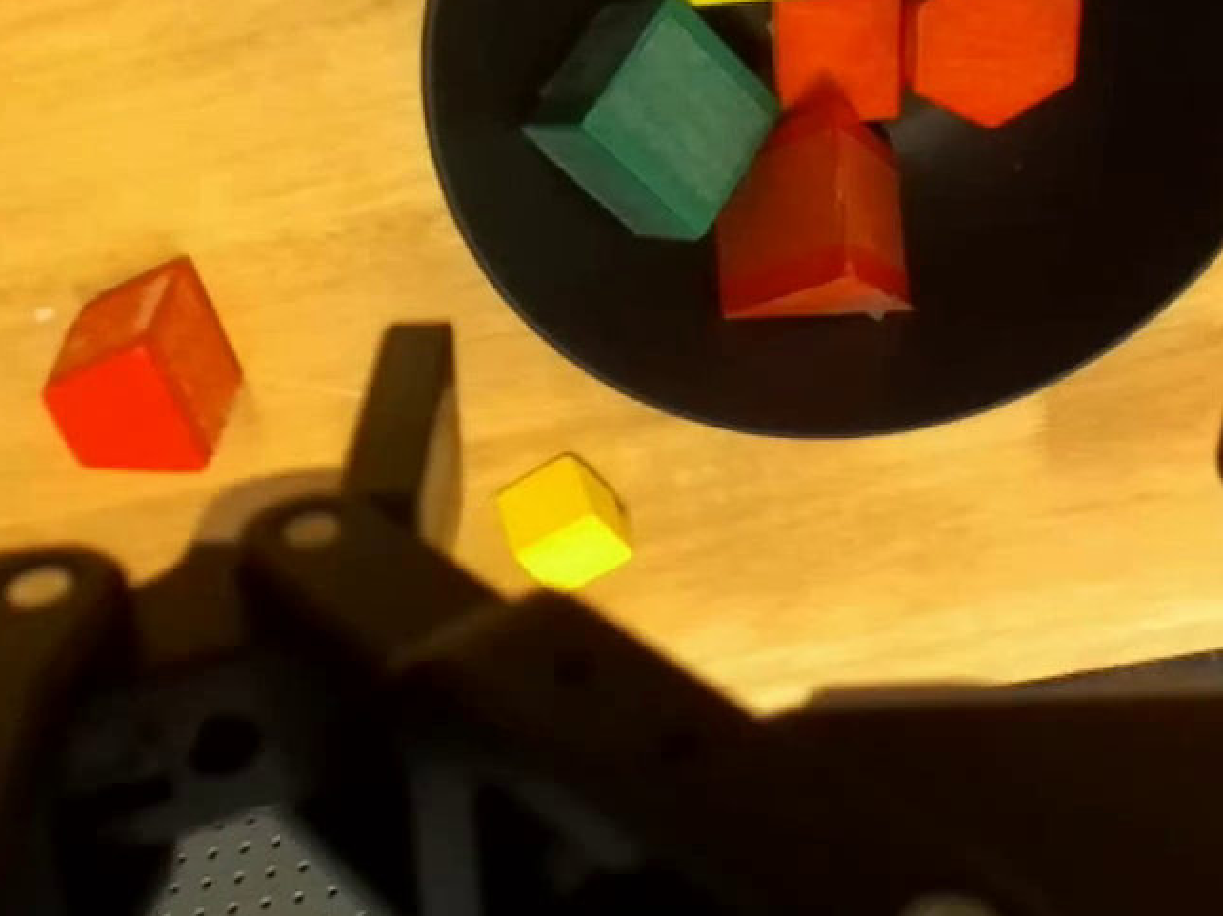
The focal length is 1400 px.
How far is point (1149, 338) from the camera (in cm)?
36.2
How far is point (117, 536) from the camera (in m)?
0.40
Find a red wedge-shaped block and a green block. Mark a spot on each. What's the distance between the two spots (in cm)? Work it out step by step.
Red wedge-shaped block: pixel (814, 225), depth: about 30.4 cm
Green block: pixel (675, 115), depth: about 29.4 cm
Difference across the image: about 3.8 cm
Depth difference = 30.4 - 29.4 = 1.0 cm
Total distance = sqrt(difference across the image^2 + depth difference^2) = sqrt(3.8^2 + 1.0^2) = 3.9 cm
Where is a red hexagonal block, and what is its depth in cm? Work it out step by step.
Position in the image: (993, 40)
Edge pixels: (905, 22), (1081, 22)
Apparent size = 1081 - 905 = 176 px
Real size: about 3.7 cm
Depth = focal length * real size / apparent size = 1400 * 3.7 / 176 = 29.4 cm
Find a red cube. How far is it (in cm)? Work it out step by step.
Position in the image: (839, 48)
Edge pixels: (774, 40), (902, 40)
Apparent size = 902 - 774 = 128 px
Real size: about 2.8 cm
Depth = focal length * real size / apparent size = 1400 * 2.8 / 128 = 30.6 cm
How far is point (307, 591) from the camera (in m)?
0.10
